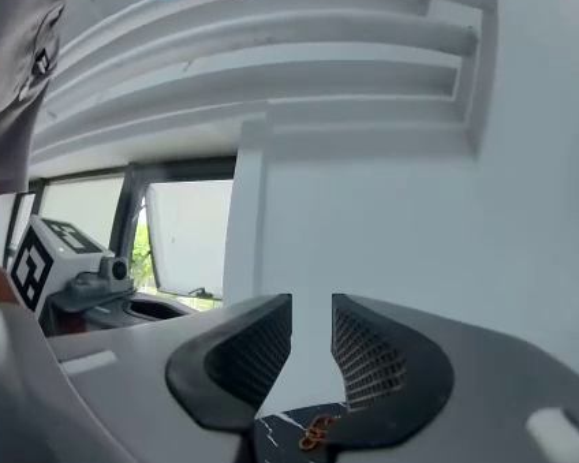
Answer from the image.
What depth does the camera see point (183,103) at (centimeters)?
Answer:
I'd say 95.8 centimeters.
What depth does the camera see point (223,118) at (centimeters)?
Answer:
I'd say 82.1 centimeters.
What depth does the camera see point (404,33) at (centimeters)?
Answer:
I'd say 49.1 centimeters.
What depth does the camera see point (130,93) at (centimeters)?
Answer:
I'd say 86.9 centimeters.
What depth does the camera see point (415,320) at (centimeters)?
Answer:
I'd say 7.1 centimeters.
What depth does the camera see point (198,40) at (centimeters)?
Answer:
I'd say 58.9 centimeters.
